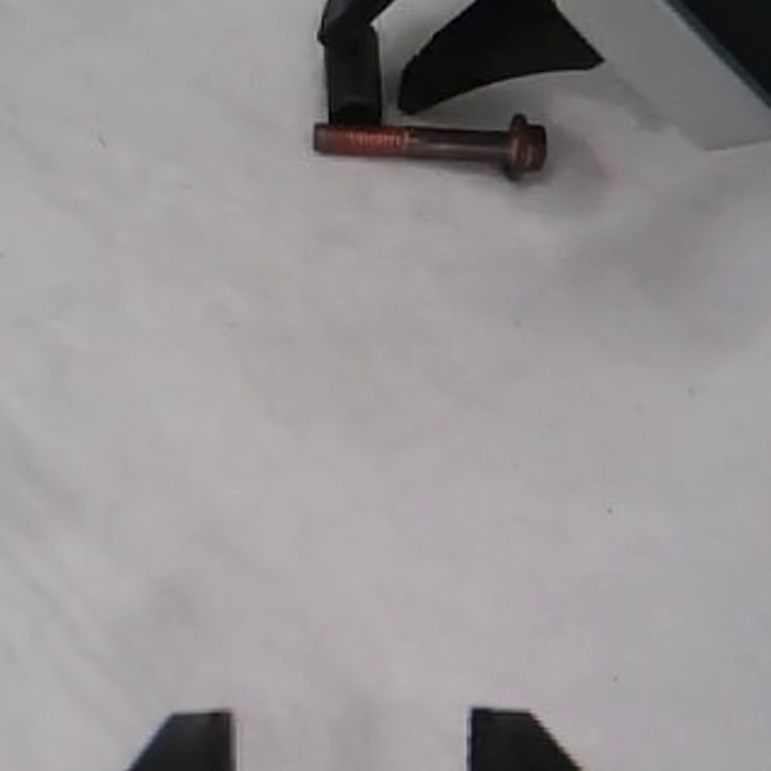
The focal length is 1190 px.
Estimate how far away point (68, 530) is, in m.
0.306
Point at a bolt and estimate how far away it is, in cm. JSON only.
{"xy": [426, 141], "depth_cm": 37.0}
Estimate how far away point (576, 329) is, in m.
0.360
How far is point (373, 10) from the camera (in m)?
0.358
